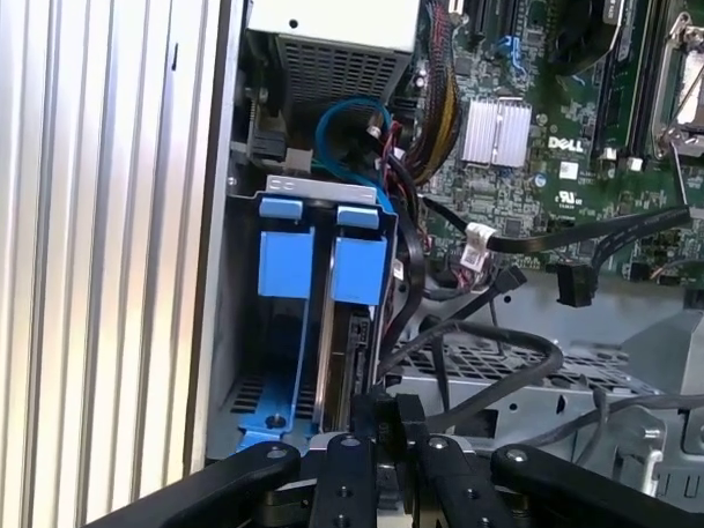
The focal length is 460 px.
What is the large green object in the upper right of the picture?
A computer motherboard.

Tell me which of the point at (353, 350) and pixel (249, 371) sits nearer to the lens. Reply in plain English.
The point at (353, 350) sits closer.

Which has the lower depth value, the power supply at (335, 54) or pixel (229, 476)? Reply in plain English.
Pixel (229, 476) is the nearer one.

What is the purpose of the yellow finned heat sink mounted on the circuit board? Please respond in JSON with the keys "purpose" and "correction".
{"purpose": "To dissipate heat from the component beneath it", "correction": "The finned heat sink is silver, not yellow"}

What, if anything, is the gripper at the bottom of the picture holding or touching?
The gripper's fingers are close together near the drive bay, but it is not clear from this view whether they are holding or touching anything.

